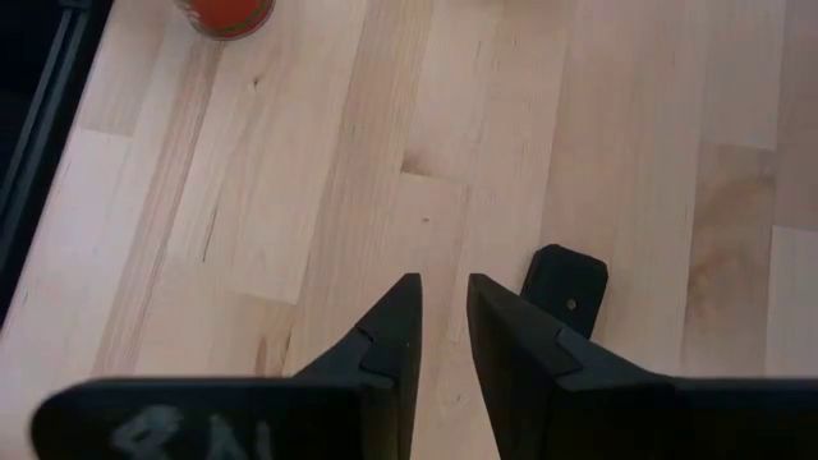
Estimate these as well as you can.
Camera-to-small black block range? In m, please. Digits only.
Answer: 0.234
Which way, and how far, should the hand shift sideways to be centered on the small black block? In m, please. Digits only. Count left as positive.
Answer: -0.083
